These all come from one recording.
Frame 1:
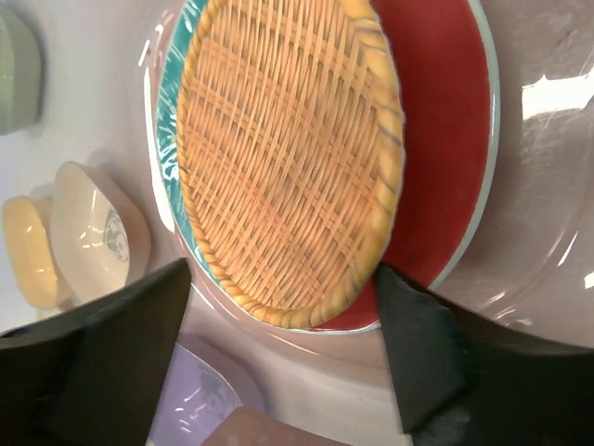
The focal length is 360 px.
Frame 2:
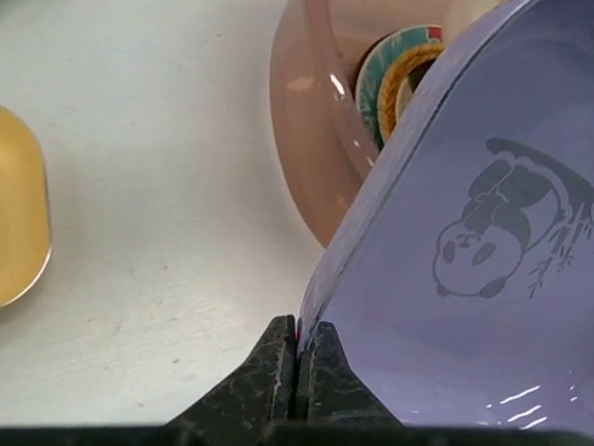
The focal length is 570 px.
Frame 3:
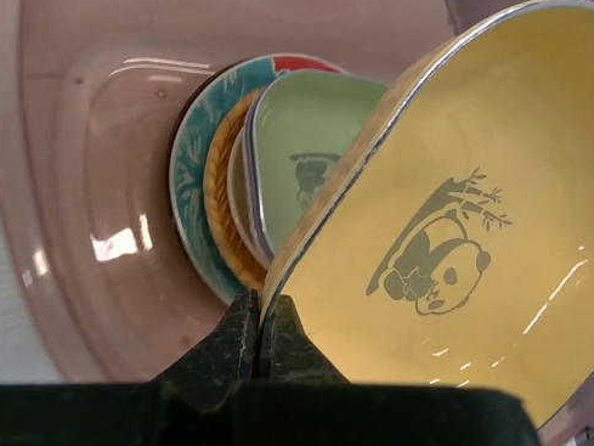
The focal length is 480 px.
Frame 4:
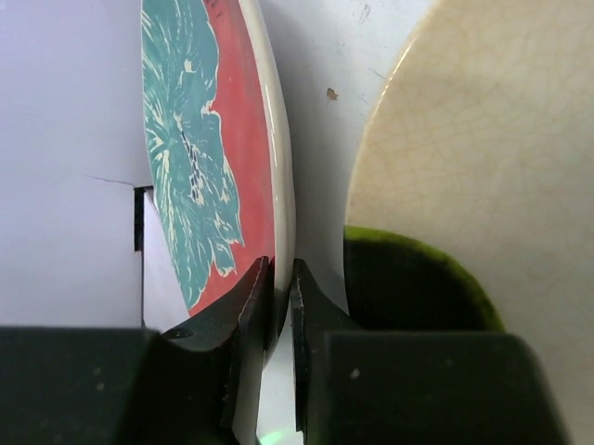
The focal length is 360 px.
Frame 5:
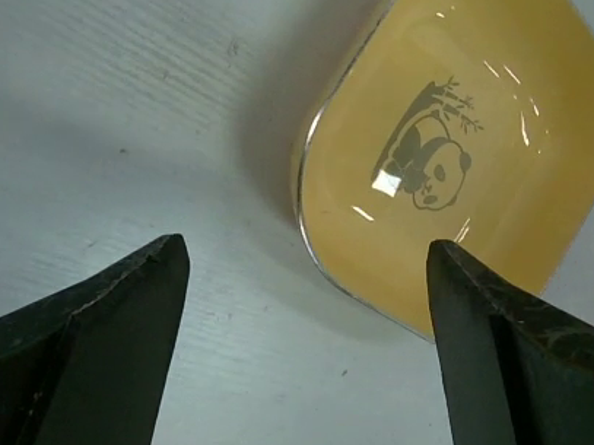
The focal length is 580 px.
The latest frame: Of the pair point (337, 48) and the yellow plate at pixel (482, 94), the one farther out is the yellow plate at pixel (482, 94).
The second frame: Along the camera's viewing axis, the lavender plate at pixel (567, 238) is 17.4 cm out.
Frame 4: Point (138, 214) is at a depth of 45.8 cm.
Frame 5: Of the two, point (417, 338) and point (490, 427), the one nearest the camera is point (490, 427).
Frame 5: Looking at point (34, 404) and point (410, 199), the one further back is point (410, 199).
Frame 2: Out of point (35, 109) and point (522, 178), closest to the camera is point (522, 178).
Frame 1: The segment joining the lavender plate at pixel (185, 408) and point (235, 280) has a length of 21.6 cm.
